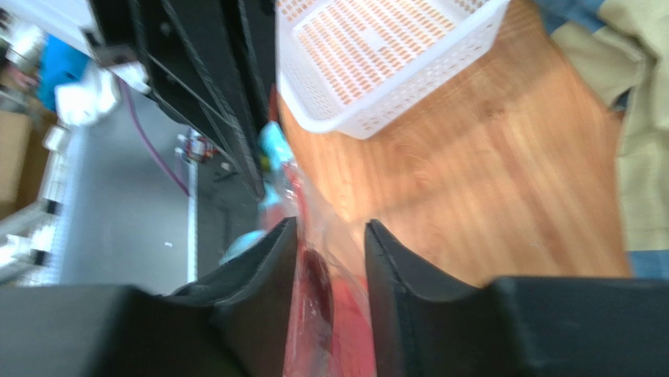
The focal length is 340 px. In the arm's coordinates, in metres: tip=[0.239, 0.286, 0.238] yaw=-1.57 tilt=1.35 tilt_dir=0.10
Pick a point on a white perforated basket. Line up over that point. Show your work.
White perforated basket: pixel (372, 51)
Spot straight below the gripper: (330, 227)
Gap right in the picture: about -0.029 m, after correcting for the viewing angle (in raw pixels, the point is right of the landing spot)
Gap up in the picture: about 0.323 m
Picture right, in the arm's axes = (cos(yaw), sin(yaw)) = (cos(-1.57), sin(-1.57)) = (0.001, -1.000)
Picture up, in the arm's axes = (-sin(yaw), cos(yaw)) = (1.000, 0.001)
Move = gap right * picture right + gap up * picture up = -0.029 * (0.001, -1.000) + 0.323 * (1.000, 0.001) = (0.323, 0.029) m
New position = tip + move = (0.239, 0.286) + (0.323, 0.029) = (0.562, 0.315) m
Distance to move = sqrt(0.323^2 + 0.029^2) = 0.324 m
Already lined up (within 0.02 m)? 0.324 >= 0.02, so no
